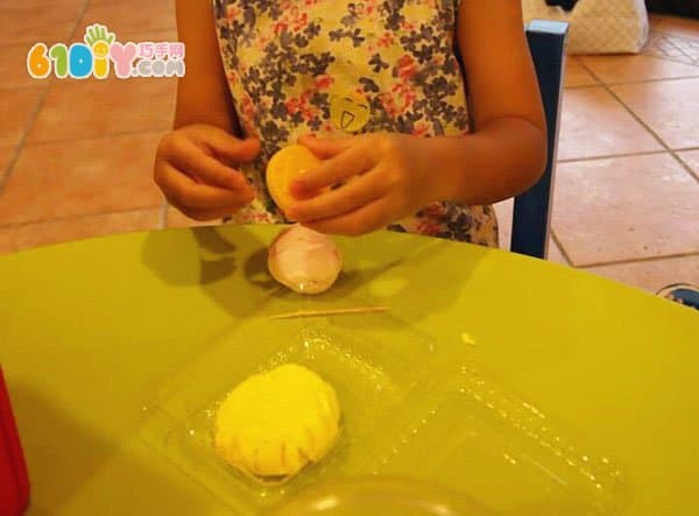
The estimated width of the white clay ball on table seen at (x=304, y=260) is four centimetres.
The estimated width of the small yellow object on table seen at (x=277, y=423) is six centimetres.
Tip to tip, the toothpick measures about six centimetres.
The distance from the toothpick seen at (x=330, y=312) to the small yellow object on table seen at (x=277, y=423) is nine centimetres.
